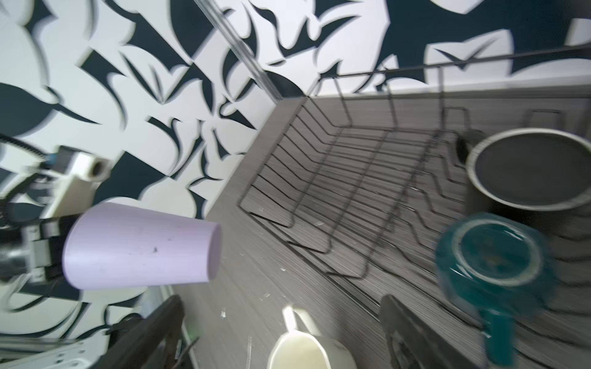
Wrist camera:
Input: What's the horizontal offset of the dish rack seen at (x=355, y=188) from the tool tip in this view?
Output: 0.141 meters to the right to line up with the dish rack.
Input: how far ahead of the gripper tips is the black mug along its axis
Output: Looks like 0.114 meters.
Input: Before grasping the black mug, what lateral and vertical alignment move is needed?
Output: That's 0.220 meters to the right and 0.018 meters up.
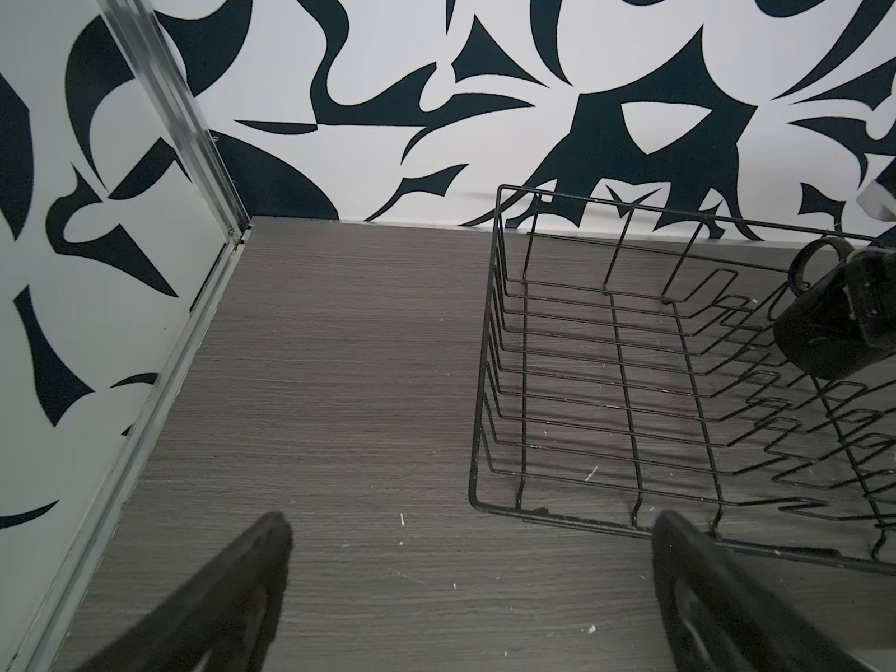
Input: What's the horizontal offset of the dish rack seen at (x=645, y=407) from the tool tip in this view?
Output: 0.200 meters to the right to line up with the dish rack.
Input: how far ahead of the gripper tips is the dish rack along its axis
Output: Looks like 0.267 meters.
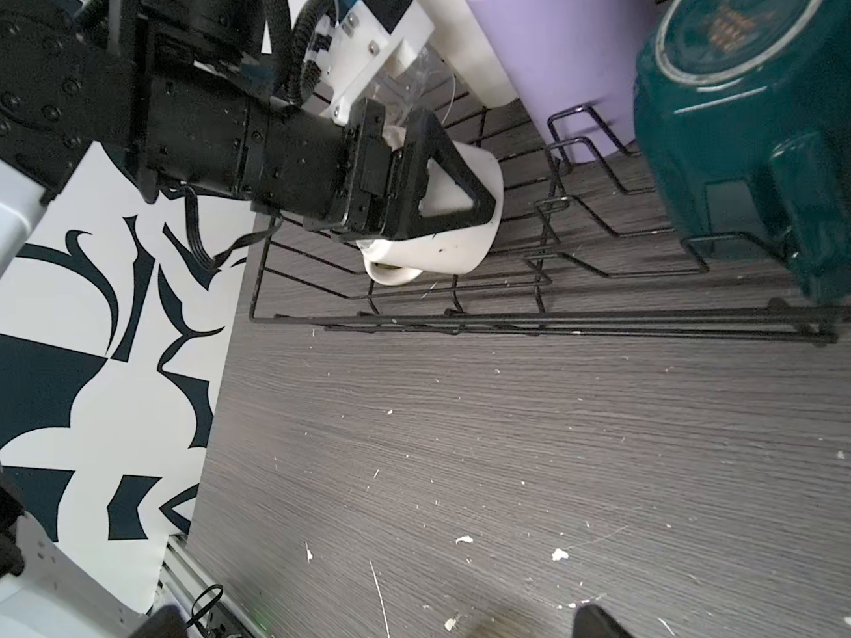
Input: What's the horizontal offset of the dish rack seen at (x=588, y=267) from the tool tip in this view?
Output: 0.133 meters to the right to line up with the dish rack.
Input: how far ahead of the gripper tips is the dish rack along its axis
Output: Looks like 0.229 meters.
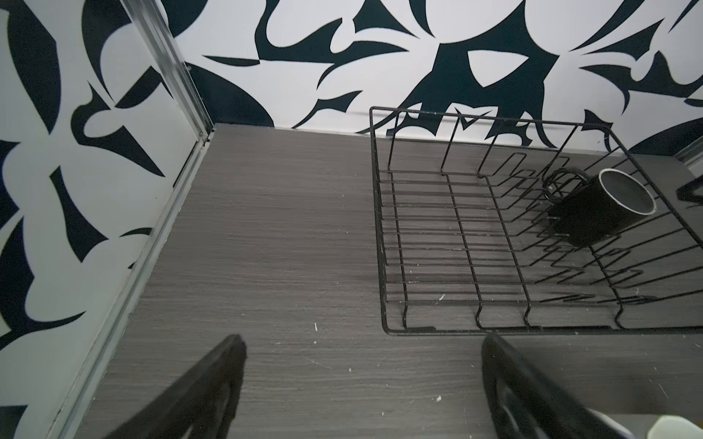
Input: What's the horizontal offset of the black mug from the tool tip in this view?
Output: 0.355 meters to the right to line up with the black mug.
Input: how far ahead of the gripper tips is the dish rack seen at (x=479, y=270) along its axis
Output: Looks like 0.249 meters.
